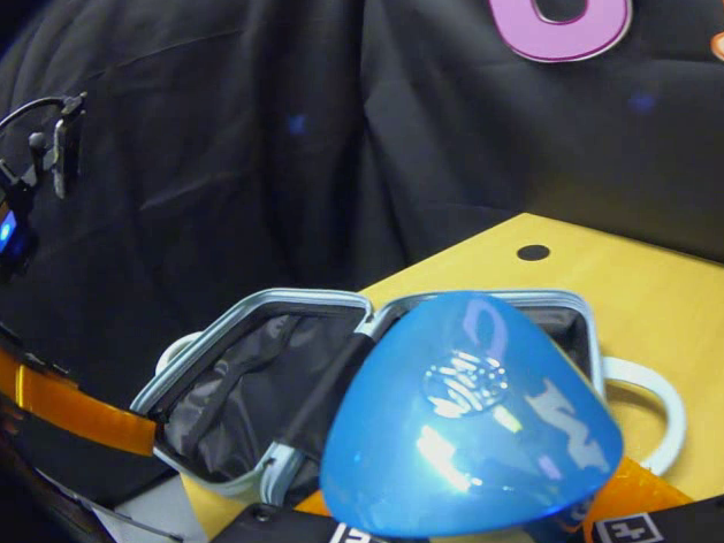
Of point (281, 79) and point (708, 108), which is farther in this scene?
point (281, 79)

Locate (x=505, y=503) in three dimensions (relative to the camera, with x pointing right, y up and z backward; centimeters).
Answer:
(2.2, -4.9, -5.2)

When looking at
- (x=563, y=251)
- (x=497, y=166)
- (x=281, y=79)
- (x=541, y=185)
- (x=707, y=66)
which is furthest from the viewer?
(x=281, y=79)

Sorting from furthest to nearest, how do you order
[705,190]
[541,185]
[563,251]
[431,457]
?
[541,185]
[563,251]
[705,190]
[431,457]

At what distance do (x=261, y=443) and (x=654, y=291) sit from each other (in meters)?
0.500

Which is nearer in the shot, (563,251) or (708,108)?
(708,108)

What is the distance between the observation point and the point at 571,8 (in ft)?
1.136

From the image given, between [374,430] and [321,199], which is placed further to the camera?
[321,199]

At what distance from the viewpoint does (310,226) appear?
3.244 feet

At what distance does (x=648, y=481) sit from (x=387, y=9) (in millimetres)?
1015

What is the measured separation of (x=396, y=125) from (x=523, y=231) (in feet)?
1.468

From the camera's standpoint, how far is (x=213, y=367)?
1.399 ft

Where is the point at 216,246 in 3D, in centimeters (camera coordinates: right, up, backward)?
(-40.0, 7.0, -93.8)

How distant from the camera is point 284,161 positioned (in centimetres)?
90.0

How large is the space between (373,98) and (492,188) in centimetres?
41.3

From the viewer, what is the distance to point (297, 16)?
0.708m

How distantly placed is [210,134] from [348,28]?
44.5 centimetres

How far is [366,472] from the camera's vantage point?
0.227 feet

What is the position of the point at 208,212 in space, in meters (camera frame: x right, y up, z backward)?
(-0.413, 0.164, -0.894)

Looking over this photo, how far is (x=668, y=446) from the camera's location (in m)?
0.159

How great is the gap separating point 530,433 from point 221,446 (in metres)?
0.340

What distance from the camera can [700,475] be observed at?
0.152 meters

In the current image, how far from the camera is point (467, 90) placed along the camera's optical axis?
63.4 cm
